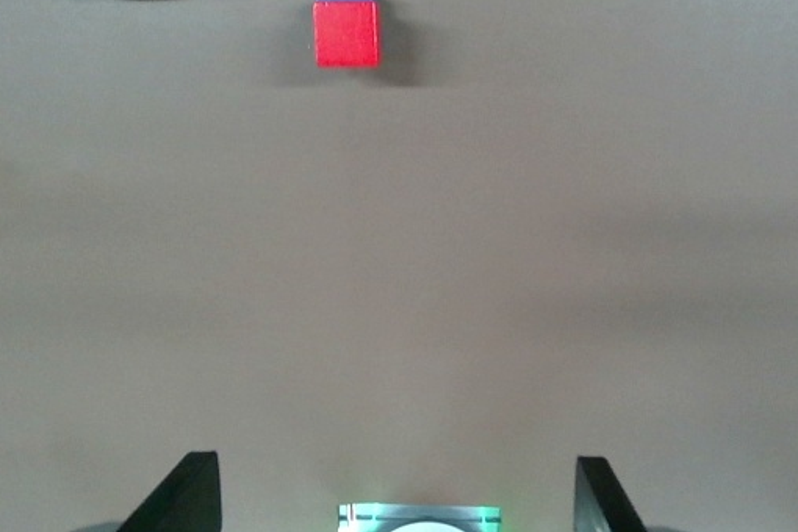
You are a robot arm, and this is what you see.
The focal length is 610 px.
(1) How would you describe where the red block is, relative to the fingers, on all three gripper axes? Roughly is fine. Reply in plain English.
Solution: To bring the fingertips to the red block, the gripper must move 64 millimeters left, 194 millimeters up and 355 millimeters forward.
